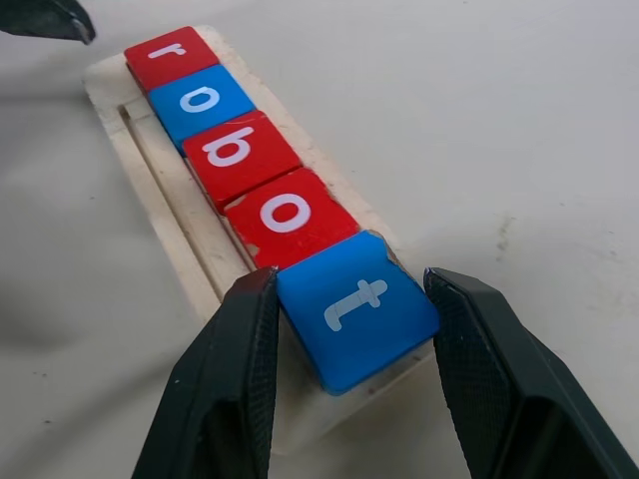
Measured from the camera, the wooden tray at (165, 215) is 129 millimetres away.
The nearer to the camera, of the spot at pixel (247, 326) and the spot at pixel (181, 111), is the spot at pixel (247, 326).
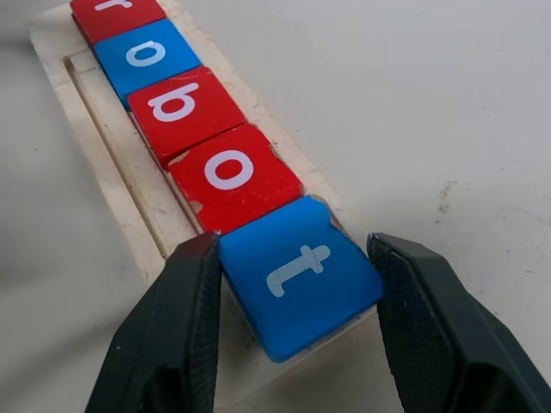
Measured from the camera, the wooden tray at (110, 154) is 130 millimetres away.
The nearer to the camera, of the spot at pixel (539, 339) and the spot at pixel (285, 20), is the spot at pixel (539, 339).
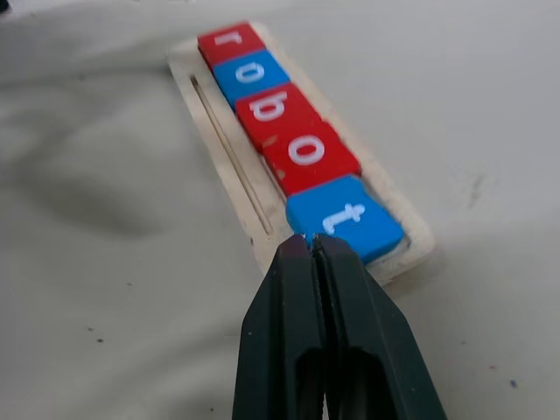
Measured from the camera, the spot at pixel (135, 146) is 167 millimetres away.
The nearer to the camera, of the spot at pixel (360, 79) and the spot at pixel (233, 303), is the spot at pixel (233, 303).
